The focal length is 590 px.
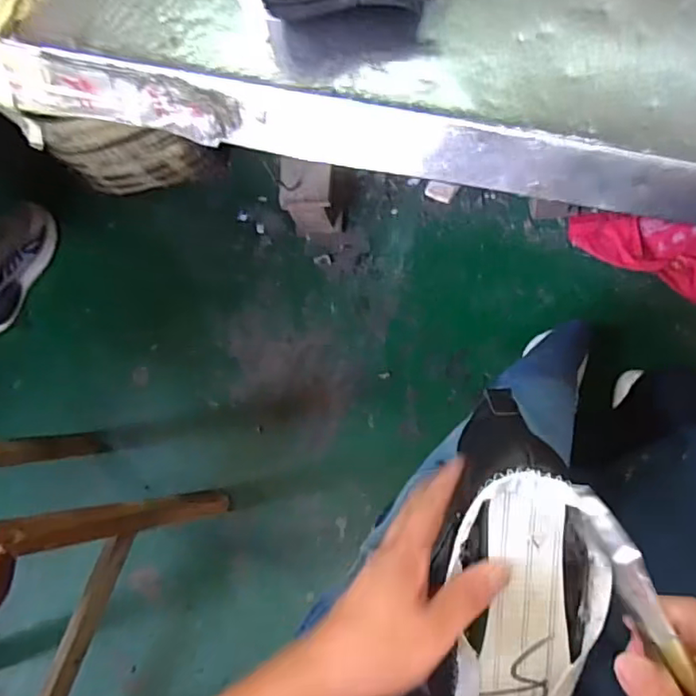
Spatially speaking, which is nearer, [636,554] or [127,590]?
[636,554]

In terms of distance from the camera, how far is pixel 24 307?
50.43 inches

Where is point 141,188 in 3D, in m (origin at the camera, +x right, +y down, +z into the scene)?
(-0.395, -0.321, 1.290)

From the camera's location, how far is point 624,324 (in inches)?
40.55

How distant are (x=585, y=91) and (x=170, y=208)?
1035 millimetres

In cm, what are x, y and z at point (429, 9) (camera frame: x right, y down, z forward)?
(6.8, -26.1, 45.3)

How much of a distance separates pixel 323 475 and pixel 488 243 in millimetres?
546

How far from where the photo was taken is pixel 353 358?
1.131 metres

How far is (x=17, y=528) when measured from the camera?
68.8 cm

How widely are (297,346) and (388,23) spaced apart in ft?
2.451

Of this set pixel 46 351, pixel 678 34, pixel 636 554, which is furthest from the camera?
pixel 46 351

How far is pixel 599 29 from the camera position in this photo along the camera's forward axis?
16.72 inches

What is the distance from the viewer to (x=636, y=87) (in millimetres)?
406

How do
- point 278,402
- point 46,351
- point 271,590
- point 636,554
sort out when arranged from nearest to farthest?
point 636,554 < point 271,590 < point 278,402 < point 46,351

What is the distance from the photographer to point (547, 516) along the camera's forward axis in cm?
35.1

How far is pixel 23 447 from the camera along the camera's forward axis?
3.325 ft

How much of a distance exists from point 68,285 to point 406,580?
1.122 meters

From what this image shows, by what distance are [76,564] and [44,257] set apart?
23.31 inches

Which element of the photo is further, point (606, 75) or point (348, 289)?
point (348, 289)

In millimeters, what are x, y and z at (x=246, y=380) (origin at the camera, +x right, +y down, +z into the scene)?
(-173, 61, 1149)

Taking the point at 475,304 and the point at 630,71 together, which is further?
the point at 475,304

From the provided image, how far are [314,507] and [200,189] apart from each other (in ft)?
2.315

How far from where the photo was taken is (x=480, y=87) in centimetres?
42.8
